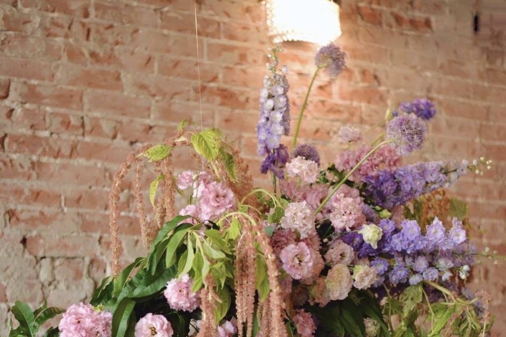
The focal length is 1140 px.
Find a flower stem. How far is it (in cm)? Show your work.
Location: (303, 107)
Edges: (293, 146), (318, 67)
Size in pixels = sqrt((318 - 293)^2 + (146 - 67)^2) = 83 px
Physical size ≈ 17.6 cm
Distance from the camera = focal length * physical size / size in pixels = 1140 * 17.6 / 83 = 241.7 cm
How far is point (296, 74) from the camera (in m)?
2.749
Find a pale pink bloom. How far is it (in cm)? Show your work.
Location: (215, 200)
Edges: (203, 218), (225, 186)
Size in pixels = sqrt((225 - 203)^2 + (218 - 186)^2) = 39 px
Physical size ≈ 6.8 cm
Distance from the camera = focal length * physical size / size in pixels = 1140 * 6.8 / 39 = 198.8 cm
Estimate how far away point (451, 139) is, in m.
2.890
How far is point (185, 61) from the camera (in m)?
2.643
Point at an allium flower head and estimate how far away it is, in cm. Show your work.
Location: (406, 133)
Edges: (397, 152), (416, 116)
Size in pixels = sqrt((416 - 397)^2 + (152 - 116)^2) = 41 px
Physical size ≈ 7.6 cm
Distance from the camera = focal length * physical size / size in pixels = 1140 * 7.6 / 41 = 211.3 cm
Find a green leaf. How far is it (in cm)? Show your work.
Location: (228, 163)
Edges: (221, 146), (235, 179)
Size in pixels = sqrt((235 - 221)^2 + (179 - 146)^2) = 36 px
Physical size ≈ 6.3 cm
Distance from the camera = focal length * physical size / size in pixels = 1140 * 6.3 / 36 = 199.5 cm
